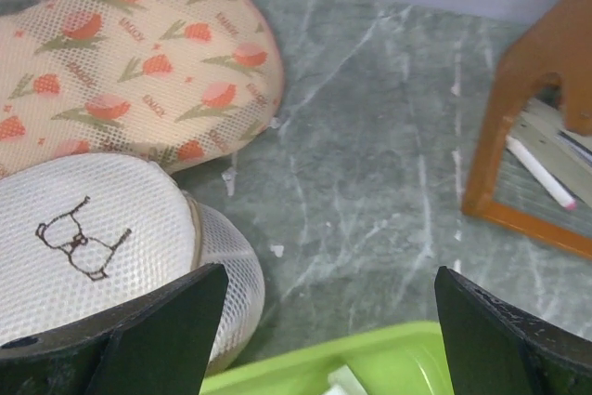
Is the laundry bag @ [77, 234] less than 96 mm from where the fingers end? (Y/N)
N
